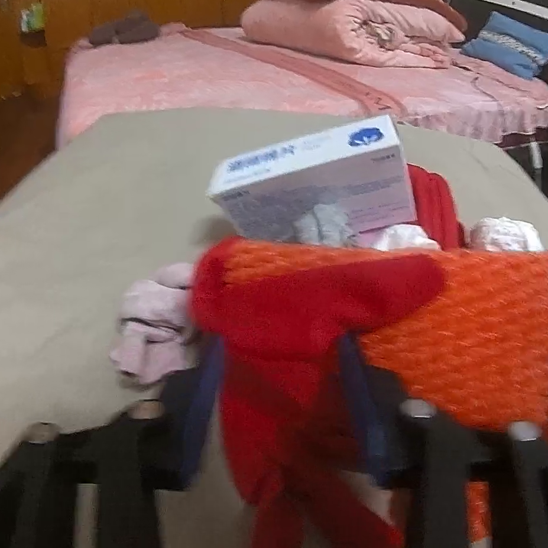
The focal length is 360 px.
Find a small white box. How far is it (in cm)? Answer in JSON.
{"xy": [351, 165], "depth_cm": 17.2}
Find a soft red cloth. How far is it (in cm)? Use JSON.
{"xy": [288, 440], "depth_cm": 11.8}
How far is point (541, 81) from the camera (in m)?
1.250
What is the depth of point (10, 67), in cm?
228.9
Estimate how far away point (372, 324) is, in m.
0.113
